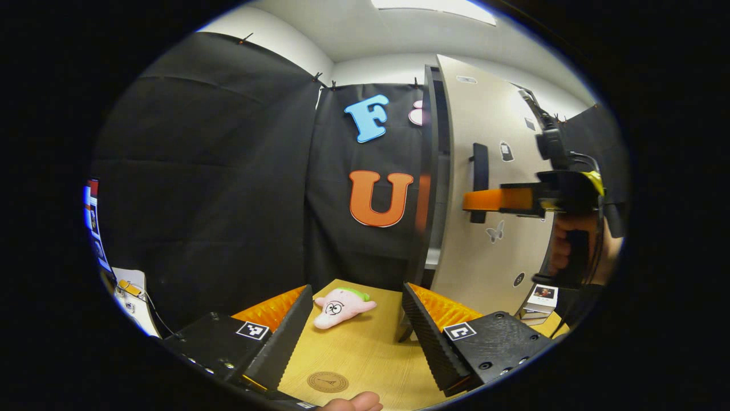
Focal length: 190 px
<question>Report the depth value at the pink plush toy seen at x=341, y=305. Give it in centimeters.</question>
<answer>51</answer>
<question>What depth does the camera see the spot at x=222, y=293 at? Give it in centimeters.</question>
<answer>57</answer>
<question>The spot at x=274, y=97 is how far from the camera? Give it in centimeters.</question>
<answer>69</answer>
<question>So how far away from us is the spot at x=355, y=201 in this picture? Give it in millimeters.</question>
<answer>949</answer>
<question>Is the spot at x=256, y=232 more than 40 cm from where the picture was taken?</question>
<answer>Yes.</answer>
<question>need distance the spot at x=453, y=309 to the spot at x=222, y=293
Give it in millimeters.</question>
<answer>944</answer>
